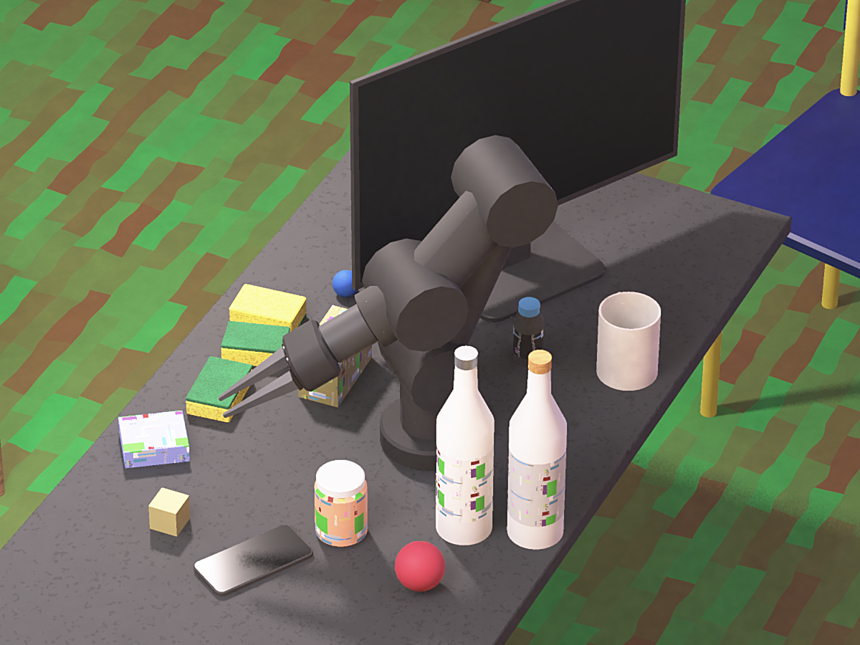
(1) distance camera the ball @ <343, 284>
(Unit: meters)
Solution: 5.43
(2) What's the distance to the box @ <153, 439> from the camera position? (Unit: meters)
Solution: 5.16
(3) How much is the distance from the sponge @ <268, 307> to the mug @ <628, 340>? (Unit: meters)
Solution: 0.53
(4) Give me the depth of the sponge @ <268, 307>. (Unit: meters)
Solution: 5.38
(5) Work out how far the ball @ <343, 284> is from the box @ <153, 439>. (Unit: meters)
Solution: 0.43
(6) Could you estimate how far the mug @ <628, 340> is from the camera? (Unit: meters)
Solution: 5.24
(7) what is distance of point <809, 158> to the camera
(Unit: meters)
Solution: 6.22
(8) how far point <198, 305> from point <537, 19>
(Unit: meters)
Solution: 1.56
